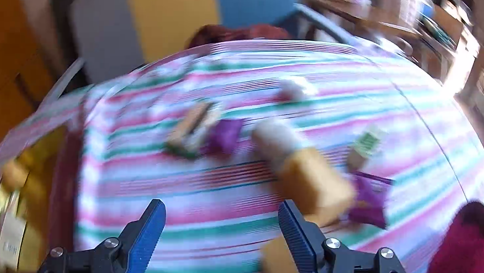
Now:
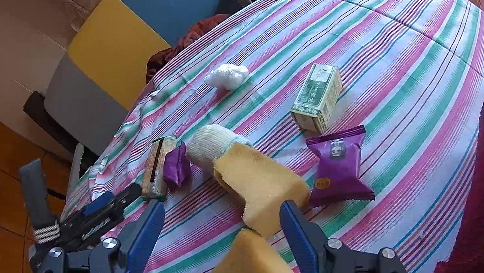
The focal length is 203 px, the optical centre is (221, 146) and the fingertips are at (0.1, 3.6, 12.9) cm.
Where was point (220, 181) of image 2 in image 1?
[289, 169]
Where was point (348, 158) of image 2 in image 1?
[380, 195]
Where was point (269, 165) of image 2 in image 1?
[335, 175]
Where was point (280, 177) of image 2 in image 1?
[342, 187]
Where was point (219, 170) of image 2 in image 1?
[297, 161]
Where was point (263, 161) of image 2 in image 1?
[332, 170]
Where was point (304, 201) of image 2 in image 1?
[345, 213]
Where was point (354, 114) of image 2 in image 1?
[383, 170]
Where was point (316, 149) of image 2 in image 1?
[362, 180]
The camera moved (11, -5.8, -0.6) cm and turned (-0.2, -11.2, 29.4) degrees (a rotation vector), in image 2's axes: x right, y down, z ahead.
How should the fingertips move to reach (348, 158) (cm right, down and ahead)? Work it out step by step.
In image 1: (380, 195)
Lens distortion: too large to triangulate
Depth by eye ≈ 13.4 cm
Right of the camera ≈ 9.8 cm
Down from the camera ≈ 0.9 cm
From the fingertips = (right, down, depth) − fingertips = (9.8, 0.9, 13.4) − (0.1, 3.6, 12.9) = (9.7, -2.7, 0.5) cm
Between the fingers? no
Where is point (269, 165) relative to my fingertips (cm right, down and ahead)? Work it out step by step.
In image 1: (335, 175)
Lens distortion: too large to triangulate
Depth by eye ≈ 16.1 cm
Right of the camera = (x − centre x) × depth / focal length = (269 − 221) × 16.1 / 203 = 3.8 cm
Down from the camera = (y − centre y) × depth / focal length = (165 − 146) × 16.1 / 203 = 1.5 cm
From the fingertips = (right, down, depth) − fingertips = (3.8, 1.5, 16.1) − (0.1, 3.6, 12.9) = (3.7, -2.1, 3.2) cm
Between the fingers? no
